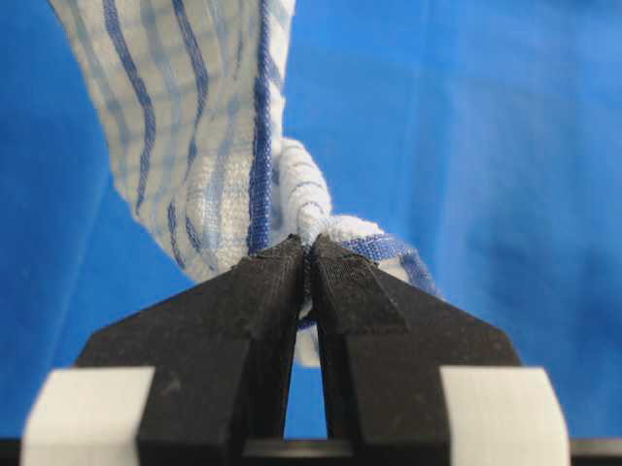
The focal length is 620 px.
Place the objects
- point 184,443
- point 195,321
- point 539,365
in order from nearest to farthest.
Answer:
point 184,443, point 195,321, point 539,365

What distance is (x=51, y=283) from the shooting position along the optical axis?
1.672 feet

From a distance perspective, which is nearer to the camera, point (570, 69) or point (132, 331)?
point (132, 331)

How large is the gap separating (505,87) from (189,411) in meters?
0.646

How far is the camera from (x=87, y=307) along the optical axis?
505mm

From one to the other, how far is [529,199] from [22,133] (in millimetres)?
482

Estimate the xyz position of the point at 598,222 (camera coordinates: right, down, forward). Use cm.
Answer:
(29.2, -0.6, 60.4)

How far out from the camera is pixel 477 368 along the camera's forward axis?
0.257ft

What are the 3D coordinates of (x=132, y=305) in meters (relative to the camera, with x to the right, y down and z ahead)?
(-0.139, 0.064, 0.512)

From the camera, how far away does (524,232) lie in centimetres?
58.8

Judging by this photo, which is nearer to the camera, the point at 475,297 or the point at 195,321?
the point at 195,321

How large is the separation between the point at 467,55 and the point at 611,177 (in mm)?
195

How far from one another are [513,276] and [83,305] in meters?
0.380

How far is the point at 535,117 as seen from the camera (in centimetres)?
64.4

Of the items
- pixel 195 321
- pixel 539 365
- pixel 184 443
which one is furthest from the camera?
pixel 539 365

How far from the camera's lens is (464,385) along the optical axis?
7.5 cm

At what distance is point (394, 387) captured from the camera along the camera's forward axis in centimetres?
8.5

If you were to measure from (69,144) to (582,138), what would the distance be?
0.511m

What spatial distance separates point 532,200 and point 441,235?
105 millimetres

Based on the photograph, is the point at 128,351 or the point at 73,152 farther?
the point at 73,152

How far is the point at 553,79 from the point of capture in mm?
665

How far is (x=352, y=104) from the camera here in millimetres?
622

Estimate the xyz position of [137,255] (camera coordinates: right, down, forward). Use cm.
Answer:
(-13.9, 2.3, 53.1)
